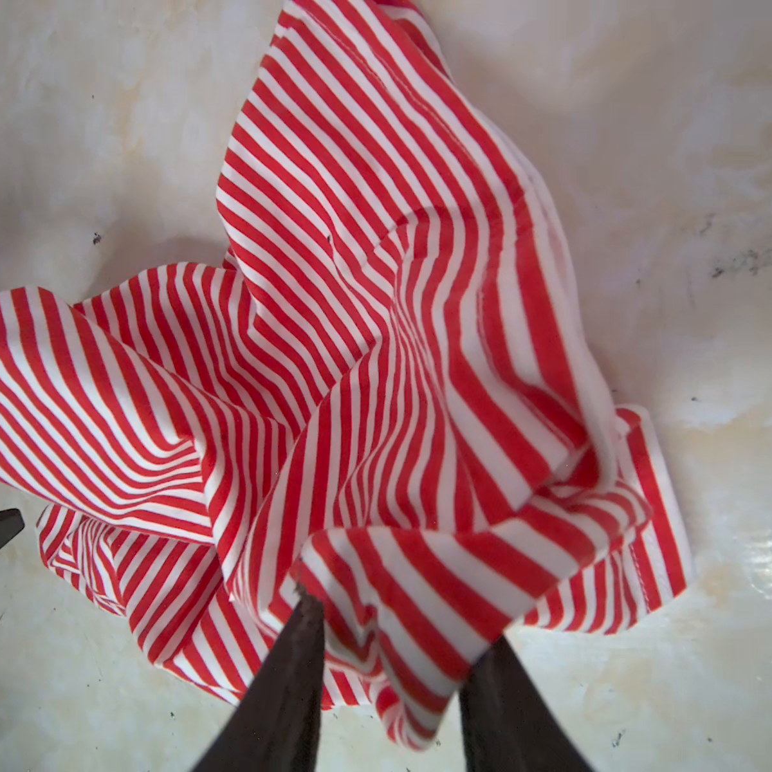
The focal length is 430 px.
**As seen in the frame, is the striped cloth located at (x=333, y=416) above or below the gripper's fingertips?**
Above.

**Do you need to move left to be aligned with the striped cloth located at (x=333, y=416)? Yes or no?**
Yes

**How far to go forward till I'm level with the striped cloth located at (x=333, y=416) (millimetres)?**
Approx. 96 millimetres.

